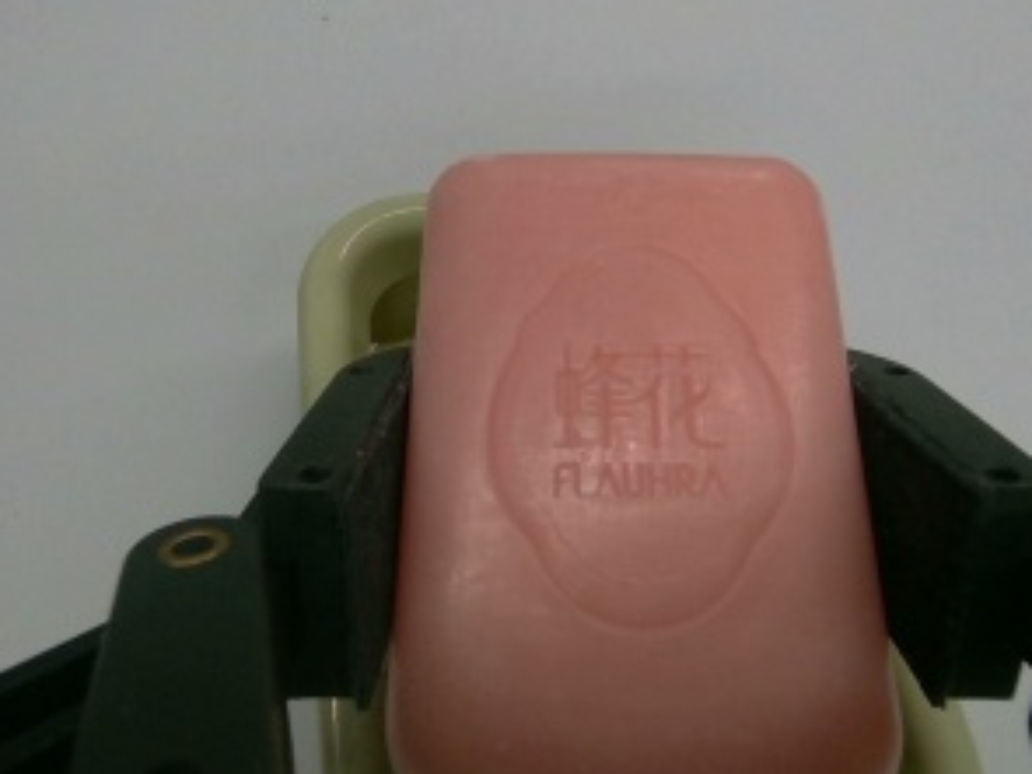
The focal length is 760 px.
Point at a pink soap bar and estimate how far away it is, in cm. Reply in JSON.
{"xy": [638, 621], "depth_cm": 7.4}
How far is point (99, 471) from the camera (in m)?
0.143
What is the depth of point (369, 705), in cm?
7.7
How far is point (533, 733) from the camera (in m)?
0.071
